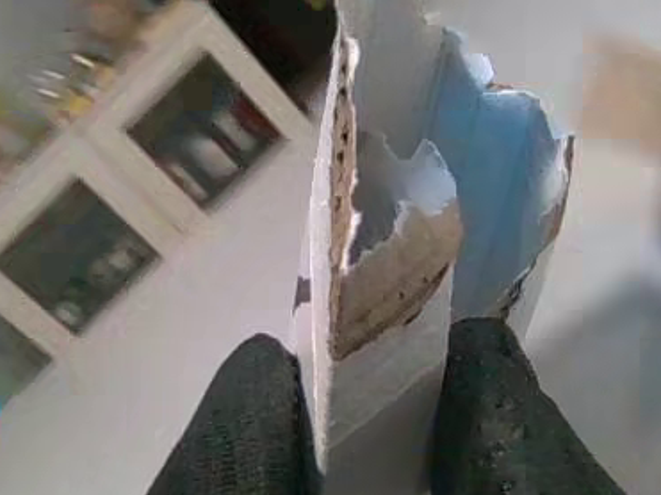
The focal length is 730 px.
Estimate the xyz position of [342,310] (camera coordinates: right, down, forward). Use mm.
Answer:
(1, 6, 67)

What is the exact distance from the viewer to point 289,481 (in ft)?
0.222

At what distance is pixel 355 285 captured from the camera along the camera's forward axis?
0.217 ft

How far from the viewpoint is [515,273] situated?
10.6 centimetres

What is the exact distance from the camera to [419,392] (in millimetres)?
76

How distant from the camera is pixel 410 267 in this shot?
69mm

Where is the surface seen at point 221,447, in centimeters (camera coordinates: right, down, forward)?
(-1.0, 1.9, 6.8)

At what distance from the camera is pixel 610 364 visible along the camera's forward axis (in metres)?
0.166

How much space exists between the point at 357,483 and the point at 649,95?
0.447 ft

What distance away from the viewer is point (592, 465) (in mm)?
66

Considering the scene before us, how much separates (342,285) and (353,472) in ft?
0.077

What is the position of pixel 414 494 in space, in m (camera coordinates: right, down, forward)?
(0.010, 0.029, 0.083)

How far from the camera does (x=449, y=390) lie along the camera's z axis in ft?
0.250

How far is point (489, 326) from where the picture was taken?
85 millimetres
